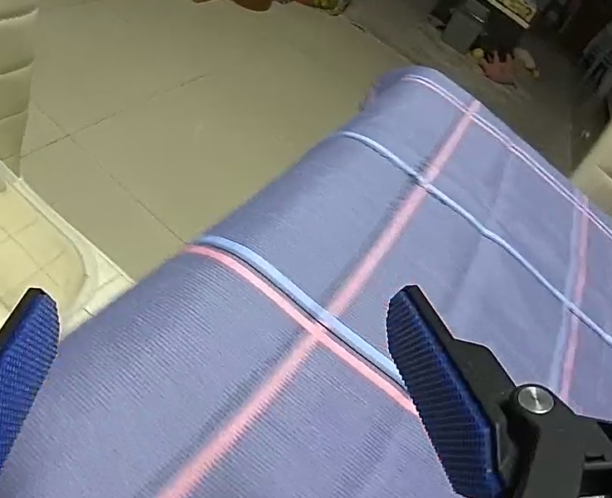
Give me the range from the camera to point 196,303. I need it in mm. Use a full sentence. Looking through the camera, point 196,303 is about 231 millimeters away.
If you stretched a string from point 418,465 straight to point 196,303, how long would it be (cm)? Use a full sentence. Taking depth into account, point 418,465 and point 196,303 are 13.2 centimeters apart.
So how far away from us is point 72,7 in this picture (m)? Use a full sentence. Relative to the camera, point 72,7 sits at a depth of 1.603 meters.
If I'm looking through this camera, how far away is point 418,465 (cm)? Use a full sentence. The range from the camera to point 418,465 is 22.7 centimeters.
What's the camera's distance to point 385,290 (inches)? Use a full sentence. Point 385,290 lies at roughly 11.3 inches from the camera.
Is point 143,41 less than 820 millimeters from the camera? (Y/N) N
